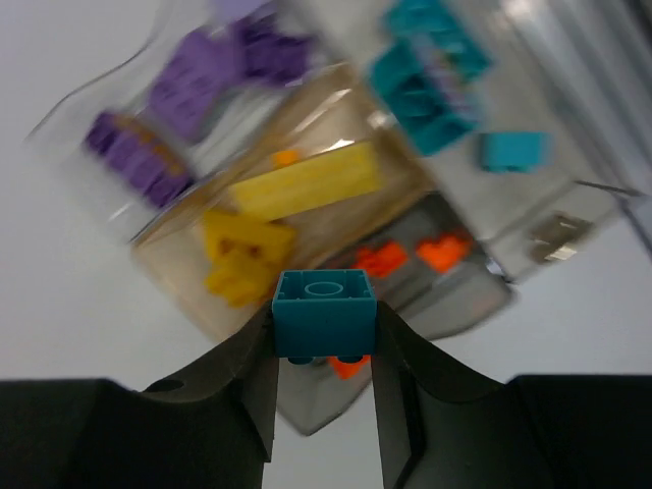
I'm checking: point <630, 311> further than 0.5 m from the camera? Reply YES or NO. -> NO
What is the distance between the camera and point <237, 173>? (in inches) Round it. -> 10
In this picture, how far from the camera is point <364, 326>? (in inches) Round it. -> 5
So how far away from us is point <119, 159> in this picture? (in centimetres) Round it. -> 24
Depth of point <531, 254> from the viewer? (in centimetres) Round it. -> 24
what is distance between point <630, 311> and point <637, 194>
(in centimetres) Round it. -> 8
